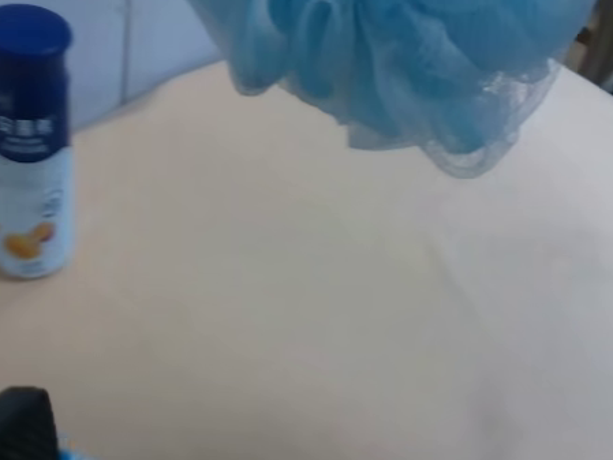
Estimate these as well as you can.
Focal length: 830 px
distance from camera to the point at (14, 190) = 0.491 metres.
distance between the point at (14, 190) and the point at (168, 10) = 0.256 metres.
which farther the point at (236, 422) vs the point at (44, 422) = The point at (236, 422).
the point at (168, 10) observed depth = 0.686 metres.
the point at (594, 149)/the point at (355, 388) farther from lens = The point at (594, 149).
